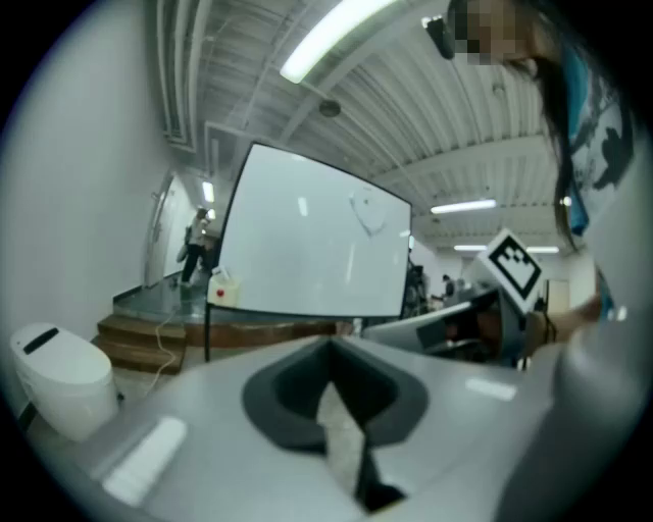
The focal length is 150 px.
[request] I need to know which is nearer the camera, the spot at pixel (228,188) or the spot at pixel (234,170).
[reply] the spot at pixel (234,170)
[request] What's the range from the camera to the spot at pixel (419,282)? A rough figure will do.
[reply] about 1.4m
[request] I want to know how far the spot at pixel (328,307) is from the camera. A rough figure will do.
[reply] about 0.8m
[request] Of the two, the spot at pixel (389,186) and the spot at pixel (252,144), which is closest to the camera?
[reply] the spot at pixel (252,144)
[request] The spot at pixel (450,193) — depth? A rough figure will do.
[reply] about 2.4m
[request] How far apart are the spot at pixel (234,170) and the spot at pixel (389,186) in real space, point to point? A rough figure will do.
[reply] about 2.9m
